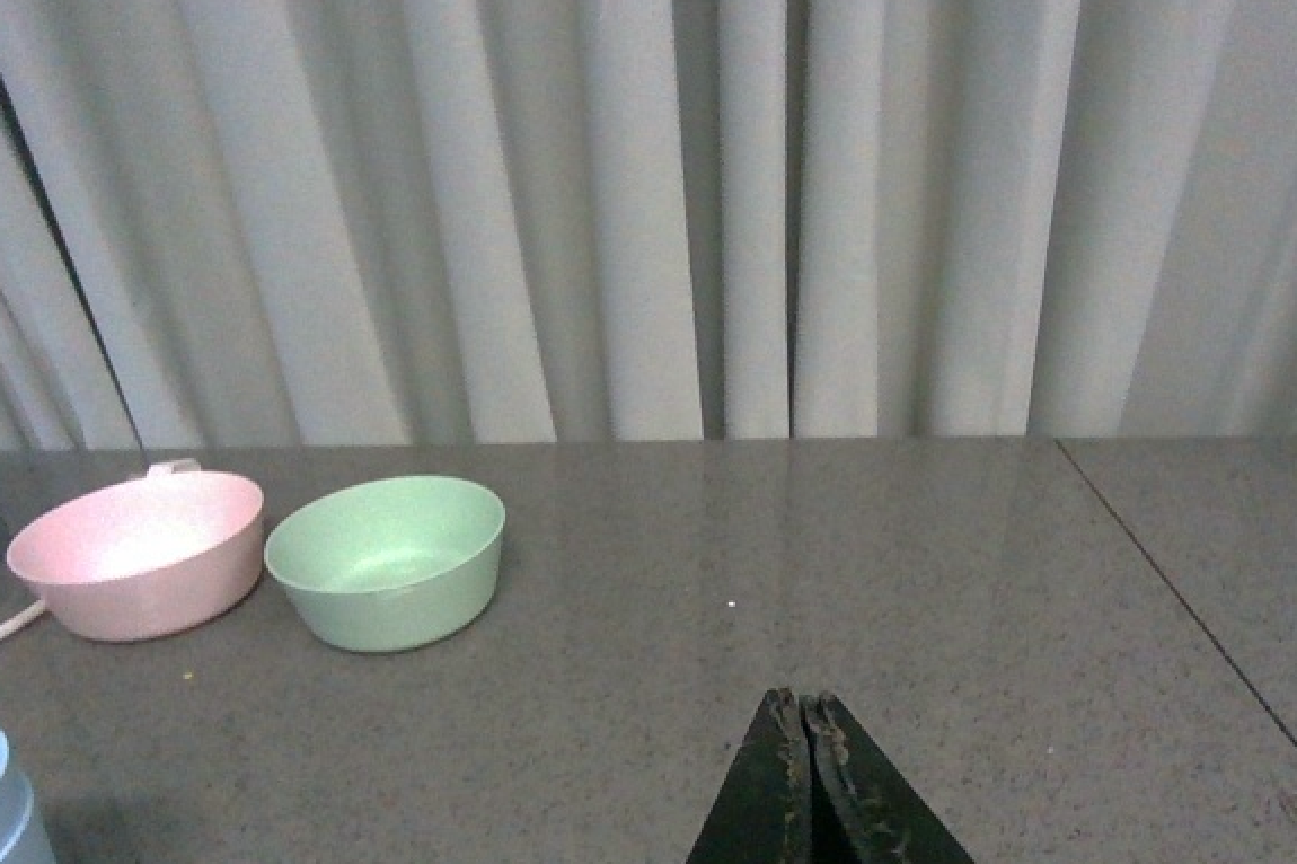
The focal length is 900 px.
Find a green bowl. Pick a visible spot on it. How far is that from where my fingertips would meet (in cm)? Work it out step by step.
Where the fingertips would meet: at (764, 710), depth ≈ 10.0 cm
Green bowl: at (384, 565), depth ≈ 50.3 cm
Forward = object depth − fingertip depth = 50.3 − 10.0 = 40.3 cm
Right of the fingertips ≈ -18.1 cm
Down from the fingertips ≈ 0.9 cm
Total distance = √(forward² + right² + down²) = √(40.3² + (-18.1)² + 0.9²) = 44.2 cm
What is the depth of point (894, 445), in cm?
64.3
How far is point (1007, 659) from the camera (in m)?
0.43
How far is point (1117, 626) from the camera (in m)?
0.45
